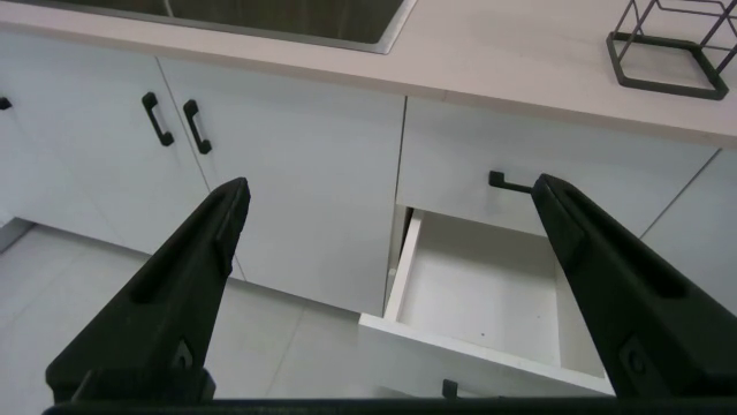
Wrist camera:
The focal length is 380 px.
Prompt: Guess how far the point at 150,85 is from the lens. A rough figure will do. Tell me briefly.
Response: 61 centimeters, roughly.

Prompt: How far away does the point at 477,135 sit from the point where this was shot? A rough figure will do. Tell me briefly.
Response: Estimated at 51 centimeters.

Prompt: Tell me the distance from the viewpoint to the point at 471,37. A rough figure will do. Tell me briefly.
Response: It's 58 centimeters away.

